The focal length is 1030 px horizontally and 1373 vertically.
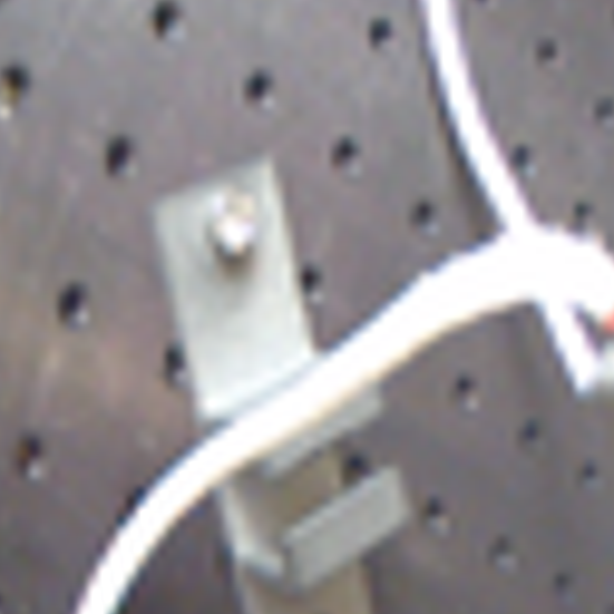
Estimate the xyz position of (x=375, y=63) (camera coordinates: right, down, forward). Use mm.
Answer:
(16, -43, 236)

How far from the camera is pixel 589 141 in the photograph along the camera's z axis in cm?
27.2

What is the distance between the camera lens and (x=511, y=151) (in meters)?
0.257

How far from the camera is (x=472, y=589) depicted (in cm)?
25.0

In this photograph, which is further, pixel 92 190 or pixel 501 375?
pixel 501 375

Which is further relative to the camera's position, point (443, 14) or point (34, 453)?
point (443, 14)

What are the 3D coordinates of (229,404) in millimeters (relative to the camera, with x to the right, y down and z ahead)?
(-16, 15, 210)

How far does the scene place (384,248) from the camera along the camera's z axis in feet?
0.776

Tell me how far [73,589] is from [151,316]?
0.145 ft

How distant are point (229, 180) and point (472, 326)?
71 mm

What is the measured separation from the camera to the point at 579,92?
27.0 cm

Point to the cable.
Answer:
(462, 92)

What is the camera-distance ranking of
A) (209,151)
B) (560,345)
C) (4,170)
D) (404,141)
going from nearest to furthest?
1. (4,170)
2. (209,151)
3. (404,141)
4. (560,345)

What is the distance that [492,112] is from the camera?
0.254 metres

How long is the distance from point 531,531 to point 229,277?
3.97 inches

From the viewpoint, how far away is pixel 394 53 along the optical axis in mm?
238

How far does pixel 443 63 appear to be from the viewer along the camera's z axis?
0.243 meters

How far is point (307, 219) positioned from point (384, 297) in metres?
0.024
